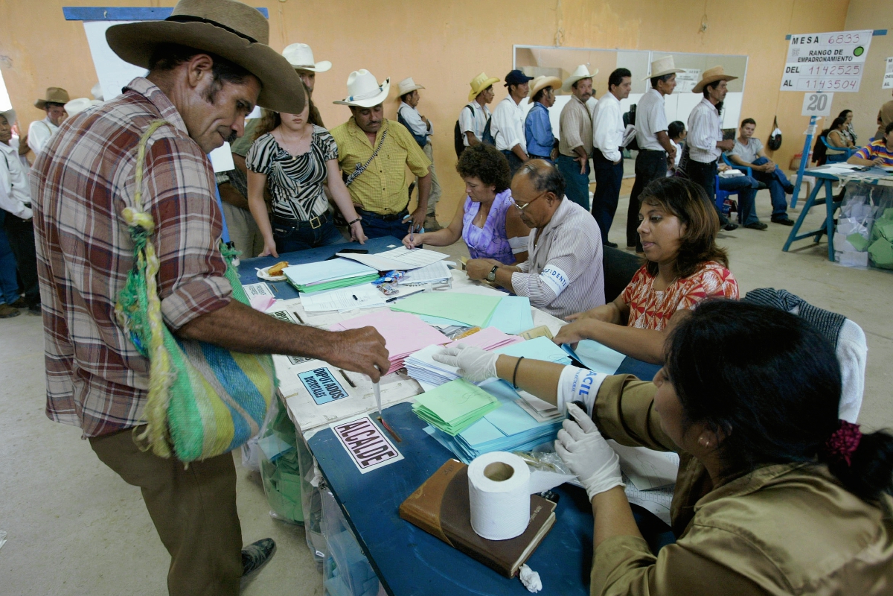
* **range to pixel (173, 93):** 1153 millimetres
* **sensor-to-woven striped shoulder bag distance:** 1052 millimetres
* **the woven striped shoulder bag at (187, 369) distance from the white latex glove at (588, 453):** 754 millimetres
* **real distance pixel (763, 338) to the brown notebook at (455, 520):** 568 millimetres
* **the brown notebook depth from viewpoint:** 1003 millimetres
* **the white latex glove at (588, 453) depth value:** 1107 millimetres
